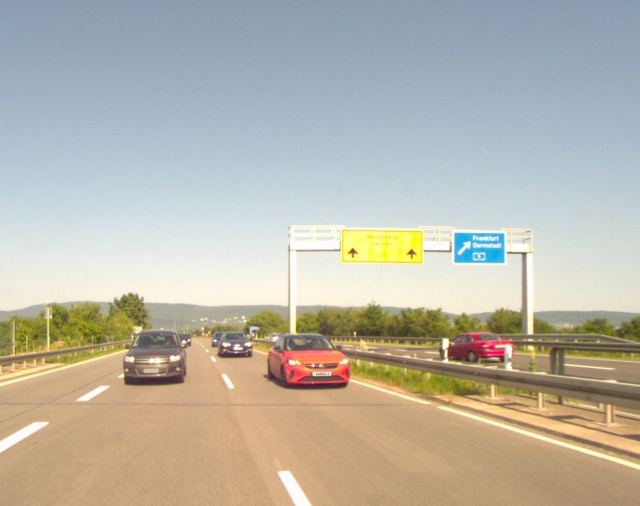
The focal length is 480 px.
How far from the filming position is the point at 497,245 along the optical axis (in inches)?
1340

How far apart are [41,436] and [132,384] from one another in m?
6.77

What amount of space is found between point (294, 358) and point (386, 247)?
18809 mm

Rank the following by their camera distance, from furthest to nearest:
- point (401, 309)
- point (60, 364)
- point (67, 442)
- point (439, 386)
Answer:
point (401, 309) → point (60, 364) → point (439, 386) → point (67, 442)

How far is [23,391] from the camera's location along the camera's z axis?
12.4 m

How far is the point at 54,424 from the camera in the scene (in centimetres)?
773

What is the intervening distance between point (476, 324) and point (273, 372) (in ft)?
132

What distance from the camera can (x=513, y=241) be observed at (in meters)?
34.8

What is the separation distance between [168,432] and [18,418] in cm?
357

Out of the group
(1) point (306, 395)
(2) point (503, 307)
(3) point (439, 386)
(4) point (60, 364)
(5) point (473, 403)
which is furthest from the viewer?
(2) point (503, 307)

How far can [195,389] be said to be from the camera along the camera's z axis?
43.6ft

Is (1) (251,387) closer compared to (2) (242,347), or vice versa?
(1) (251,387)

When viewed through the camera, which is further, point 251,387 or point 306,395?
point 251,387

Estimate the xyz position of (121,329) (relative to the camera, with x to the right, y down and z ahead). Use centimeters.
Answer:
(-2753, 1019, 6245)

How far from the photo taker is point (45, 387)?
13162mm

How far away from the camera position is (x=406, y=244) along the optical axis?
107 ft

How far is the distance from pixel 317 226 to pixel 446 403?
2212cm

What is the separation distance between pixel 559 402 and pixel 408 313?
165ft

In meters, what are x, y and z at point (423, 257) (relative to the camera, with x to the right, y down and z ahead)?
(6.10, 0.46, 32.75)

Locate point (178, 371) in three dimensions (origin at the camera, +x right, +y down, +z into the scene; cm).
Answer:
(-408, 339, 1325)

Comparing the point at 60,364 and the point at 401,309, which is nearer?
the point at 60,364

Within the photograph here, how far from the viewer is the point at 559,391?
769 cm

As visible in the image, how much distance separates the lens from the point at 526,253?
115 ft
